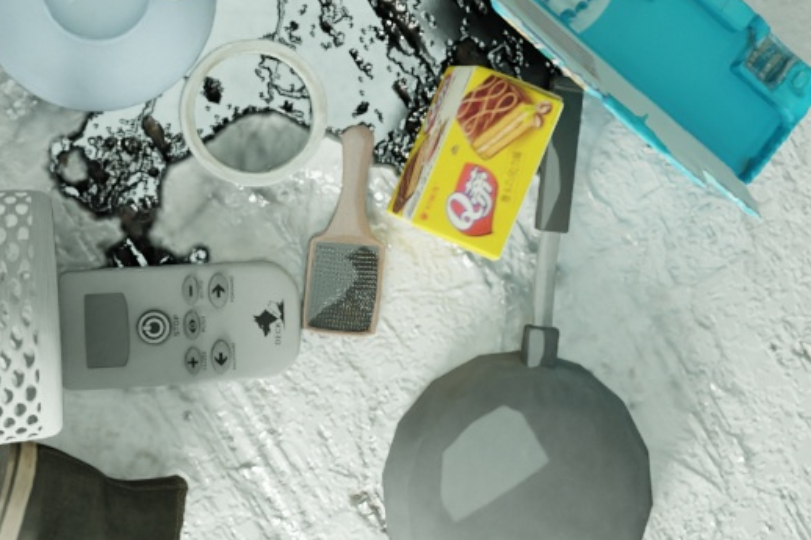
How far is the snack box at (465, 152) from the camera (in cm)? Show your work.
Edges: (510, 76), (441, 238)
Real span parallel to the image plane ≈ 10.9 cm
Apparent span = √((510 - 441)² + (238 - 76)²) = 176 px
Focal length ≈ 1440 px
Depth = focal length · real span / apparent span = 1440 · 10.9 / 176 = 89.2 cm
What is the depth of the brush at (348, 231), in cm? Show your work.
Edges: (355, 124), (340, 334)
Real span parallel to the image plane ≈ 13.4 cm
Apparent span = √((355 - 340)² + (334 - 124)²) = 211 px
Depth = focal length · real span / apparent span = 1440 · 13.4 / 211 = 91.5 cm
